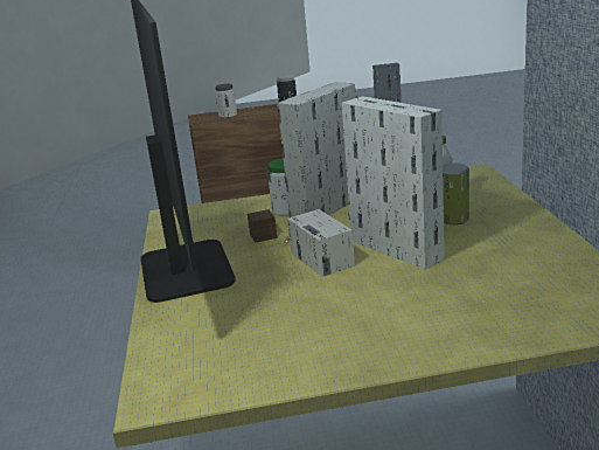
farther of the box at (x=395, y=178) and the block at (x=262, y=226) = the block
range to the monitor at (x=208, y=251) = 1.45 metres
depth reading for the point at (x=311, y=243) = 1.32 metres
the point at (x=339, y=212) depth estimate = 1.60 metres
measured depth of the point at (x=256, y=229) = 1.48 metres
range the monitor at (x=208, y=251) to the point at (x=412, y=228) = 0.44 metres
